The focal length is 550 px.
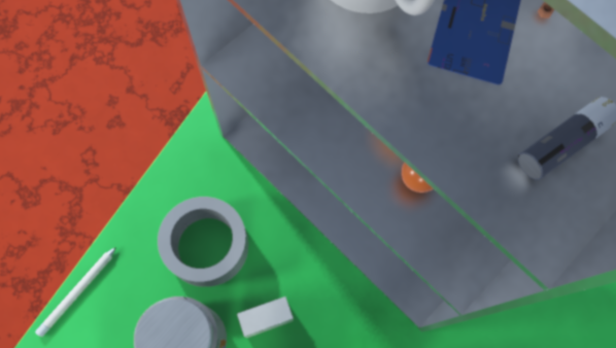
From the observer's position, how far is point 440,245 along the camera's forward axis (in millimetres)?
535

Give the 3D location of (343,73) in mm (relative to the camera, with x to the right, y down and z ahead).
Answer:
(24, -69, 382)

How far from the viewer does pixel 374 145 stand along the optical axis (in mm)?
568

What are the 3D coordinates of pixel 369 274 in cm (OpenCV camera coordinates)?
(8.0, 13.1, 71.1)

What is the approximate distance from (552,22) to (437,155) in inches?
5.46

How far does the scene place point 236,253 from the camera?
0.675 metres

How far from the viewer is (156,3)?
1948 millimetres

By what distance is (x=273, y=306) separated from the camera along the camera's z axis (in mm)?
663

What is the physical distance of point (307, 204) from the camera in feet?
2.429

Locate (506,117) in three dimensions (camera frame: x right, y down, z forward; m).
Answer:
(0.135, -0.038, 0.374)

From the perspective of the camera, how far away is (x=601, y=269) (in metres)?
0.283

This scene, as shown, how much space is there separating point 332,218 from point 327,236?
25 mm

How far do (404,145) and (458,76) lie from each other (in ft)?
0.216

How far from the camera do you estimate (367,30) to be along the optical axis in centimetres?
39.4

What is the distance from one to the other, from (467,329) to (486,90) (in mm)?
416

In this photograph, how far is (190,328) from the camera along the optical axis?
0.584 metres
